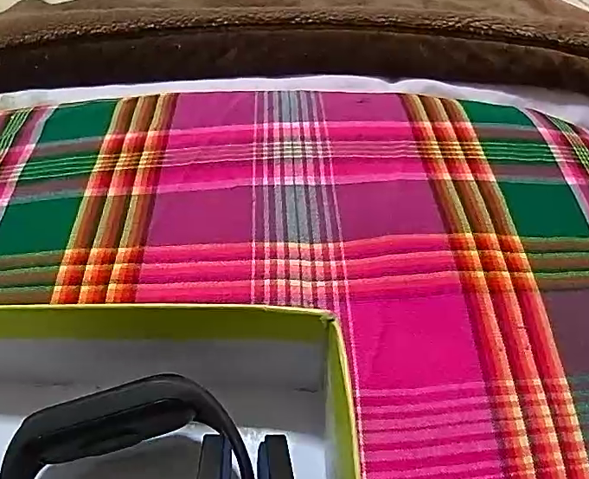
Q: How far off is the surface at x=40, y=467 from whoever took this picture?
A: 11.4 centimetres
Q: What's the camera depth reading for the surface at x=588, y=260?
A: 18.6 centimetres
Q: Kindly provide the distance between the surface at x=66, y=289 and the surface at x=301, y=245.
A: 8.4 centimetres
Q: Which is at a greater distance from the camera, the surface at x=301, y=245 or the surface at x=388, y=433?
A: The surface at x=301, y=245
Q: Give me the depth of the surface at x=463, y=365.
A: 15.4 centimetres
